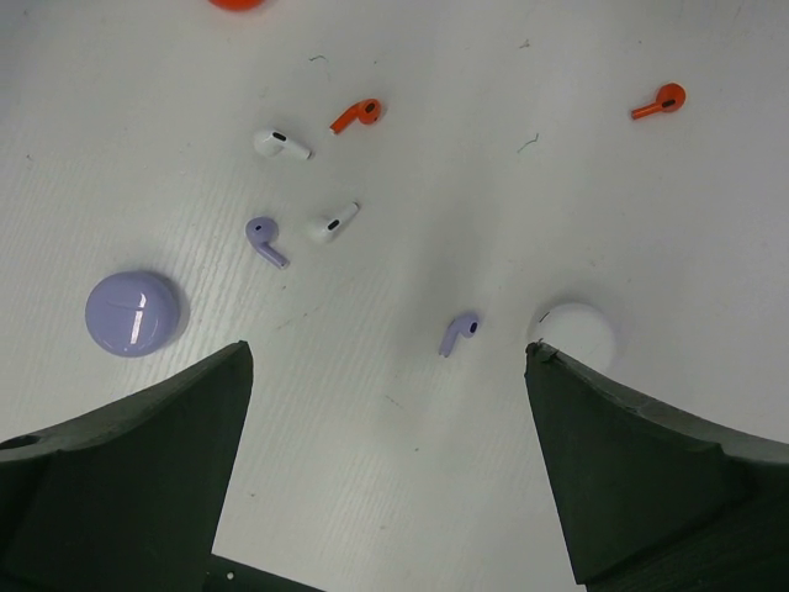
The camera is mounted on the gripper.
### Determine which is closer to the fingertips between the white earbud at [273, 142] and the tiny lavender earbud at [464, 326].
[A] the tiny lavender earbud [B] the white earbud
[A]

